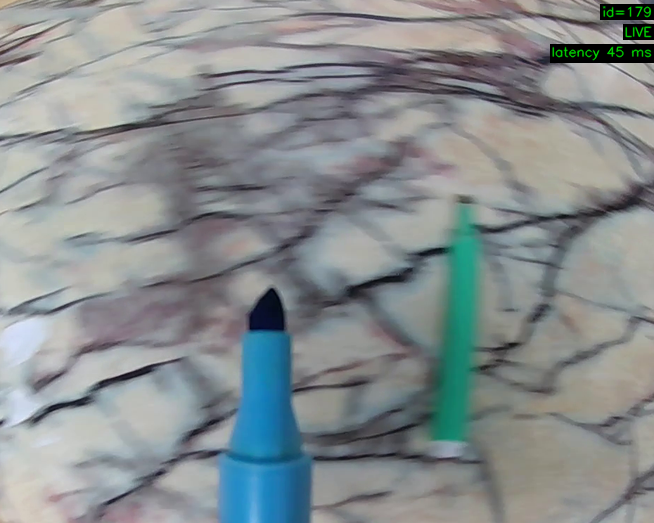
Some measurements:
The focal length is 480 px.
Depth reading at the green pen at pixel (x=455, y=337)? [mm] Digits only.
196
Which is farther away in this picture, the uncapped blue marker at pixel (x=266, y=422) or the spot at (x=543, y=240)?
spot at (x=543, y=240)
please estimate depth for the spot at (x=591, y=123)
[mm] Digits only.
260
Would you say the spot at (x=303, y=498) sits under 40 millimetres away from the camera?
No.
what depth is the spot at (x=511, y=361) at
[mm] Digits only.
202
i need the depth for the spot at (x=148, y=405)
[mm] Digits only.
197
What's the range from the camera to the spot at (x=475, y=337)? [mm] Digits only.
195
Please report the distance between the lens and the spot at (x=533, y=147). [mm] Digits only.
251
